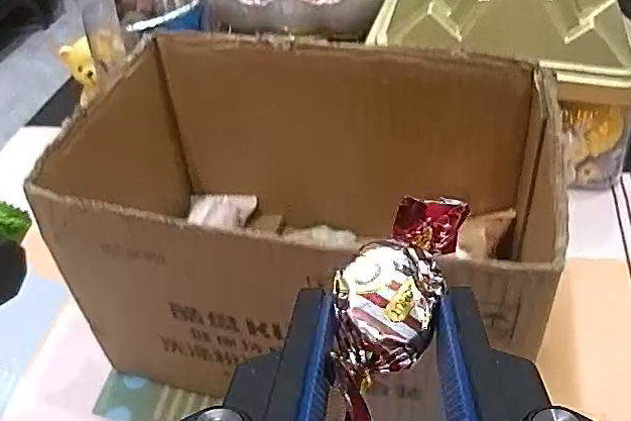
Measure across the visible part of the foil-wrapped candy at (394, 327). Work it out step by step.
True size ≈ 2.0 cm
Endpoints: (333, 310), (431, 338)
Apparent size = √((431 - 333)² + (338 - 310)²) = 102 px
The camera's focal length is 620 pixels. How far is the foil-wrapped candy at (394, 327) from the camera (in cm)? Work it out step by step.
Depth = focal length × true size / apparent size = 620 × 2.0 / 102 = 12.2 cm
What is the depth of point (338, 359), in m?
0.12
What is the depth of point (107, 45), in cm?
42.2
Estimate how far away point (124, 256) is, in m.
0.26
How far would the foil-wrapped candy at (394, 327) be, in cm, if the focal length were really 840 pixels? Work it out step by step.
Depth = focal length × true size / apparent size = 840 × 2.0 / 102 = 16.5 cm
